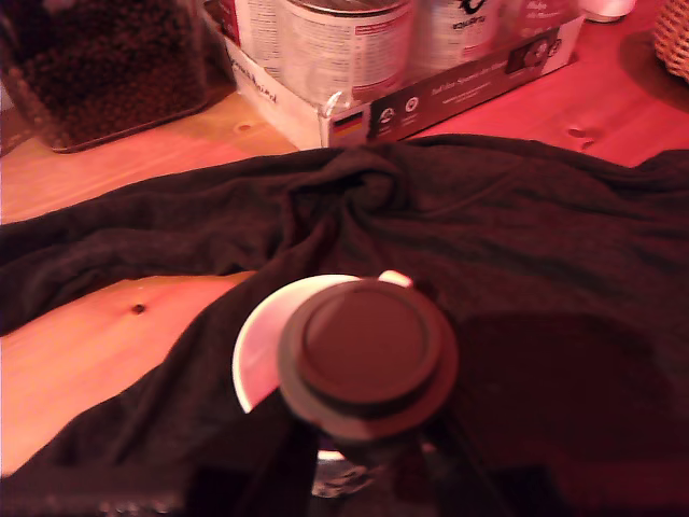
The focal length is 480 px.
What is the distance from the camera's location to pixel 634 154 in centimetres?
41.8

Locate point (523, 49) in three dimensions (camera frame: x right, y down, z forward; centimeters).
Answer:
(15.6, -19.0, 43.3)

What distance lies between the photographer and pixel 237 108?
431 millimetres

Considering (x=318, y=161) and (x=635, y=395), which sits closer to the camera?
(x=635, y=395)

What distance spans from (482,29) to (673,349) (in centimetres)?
27.0

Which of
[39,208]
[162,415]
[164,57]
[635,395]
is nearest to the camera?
[162,415]

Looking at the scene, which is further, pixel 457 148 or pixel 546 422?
pixel 457 148

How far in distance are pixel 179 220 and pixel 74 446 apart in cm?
15.2

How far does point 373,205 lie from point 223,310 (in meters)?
0.117

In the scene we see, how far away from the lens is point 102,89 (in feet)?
1.202

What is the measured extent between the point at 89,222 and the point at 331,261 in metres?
0.157

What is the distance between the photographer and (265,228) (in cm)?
32.3

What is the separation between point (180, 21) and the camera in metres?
0.380

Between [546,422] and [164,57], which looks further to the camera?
[164,57]

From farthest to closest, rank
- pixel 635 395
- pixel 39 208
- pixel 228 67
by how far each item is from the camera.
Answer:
pixel 228 67
pixel 39 208
pixel 635 395

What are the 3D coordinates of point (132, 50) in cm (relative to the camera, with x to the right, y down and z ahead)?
(-16.0, -15.9, 36.4)

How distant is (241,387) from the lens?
189 mm

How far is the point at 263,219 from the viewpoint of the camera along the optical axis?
335 mm

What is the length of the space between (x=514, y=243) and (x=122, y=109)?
12.33 inches

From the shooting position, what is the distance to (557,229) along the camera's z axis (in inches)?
12.83

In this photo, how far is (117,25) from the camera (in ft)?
1.176

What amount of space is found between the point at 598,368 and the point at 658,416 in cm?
3.8

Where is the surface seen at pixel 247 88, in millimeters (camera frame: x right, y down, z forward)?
(-87, -151, 423)
